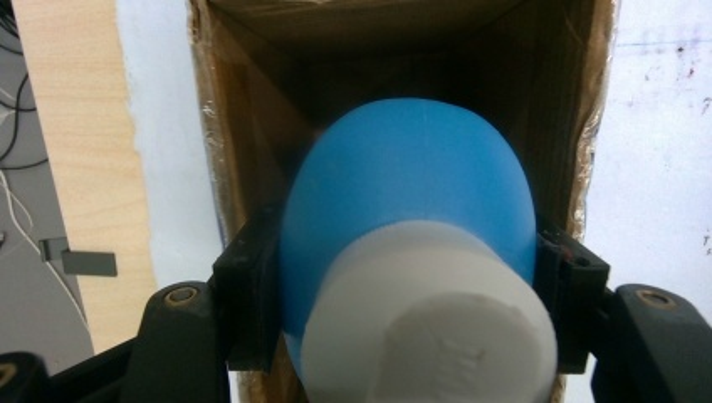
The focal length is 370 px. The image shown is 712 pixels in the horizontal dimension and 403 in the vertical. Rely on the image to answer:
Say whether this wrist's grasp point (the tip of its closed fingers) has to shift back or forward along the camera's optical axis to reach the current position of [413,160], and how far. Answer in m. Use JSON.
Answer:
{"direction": "back", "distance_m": 0.039}

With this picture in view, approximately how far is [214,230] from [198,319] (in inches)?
9.57

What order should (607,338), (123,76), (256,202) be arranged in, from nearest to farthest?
(607,338), (256,202), (123,76)

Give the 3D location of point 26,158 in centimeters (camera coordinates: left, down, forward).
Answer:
(90.2, -11.9, 98.7)

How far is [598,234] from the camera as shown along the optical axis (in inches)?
10.54

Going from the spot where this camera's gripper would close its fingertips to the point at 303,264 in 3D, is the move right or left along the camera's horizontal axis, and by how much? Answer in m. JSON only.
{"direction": "left", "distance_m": 0.021}

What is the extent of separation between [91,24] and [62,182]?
126 millimetres

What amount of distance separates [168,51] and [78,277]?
8.33 inches

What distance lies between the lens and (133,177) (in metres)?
0.287

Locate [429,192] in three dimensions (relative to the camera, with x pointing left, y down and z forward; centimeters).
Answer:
(-1.4, -0.2, 7.2)

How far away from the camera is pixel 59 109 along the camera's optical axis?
10.94 inches

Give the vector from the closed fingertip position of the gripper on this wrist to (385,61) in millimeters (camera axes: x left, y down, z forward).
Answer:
(-10, -101, 129)

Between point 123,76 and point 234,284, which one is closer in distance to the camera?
point 234,284

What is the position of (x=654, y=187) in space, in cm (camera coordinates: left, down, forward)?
(-21.3, -1.1, 25.8)

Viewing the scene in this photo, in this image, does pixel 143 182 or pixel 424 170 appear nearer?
pixel 424 170

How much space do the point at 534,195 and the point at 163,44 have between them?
10.36 inches

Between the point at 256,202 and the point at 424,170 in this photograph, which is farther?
the point at 256,202

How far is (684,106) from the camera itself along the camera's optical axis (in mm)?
245

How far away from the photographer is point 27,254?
1059 mm

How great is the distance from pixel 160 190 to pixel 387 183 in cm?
26.6

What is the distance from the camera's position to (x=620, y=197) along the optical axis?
261 millimetres

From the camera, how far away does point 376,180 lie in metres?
0.073

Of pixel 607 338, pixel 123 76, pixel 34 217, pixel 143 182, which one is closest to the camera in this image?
pixel 607 338

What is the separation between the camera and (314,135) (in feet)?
0.835

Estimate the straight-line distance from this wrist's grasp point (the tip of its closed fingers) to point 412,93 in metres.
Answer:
0.159

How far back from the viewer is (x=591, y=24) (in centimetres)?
8.8

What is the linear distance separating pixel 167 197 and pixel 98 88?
0.308 feet
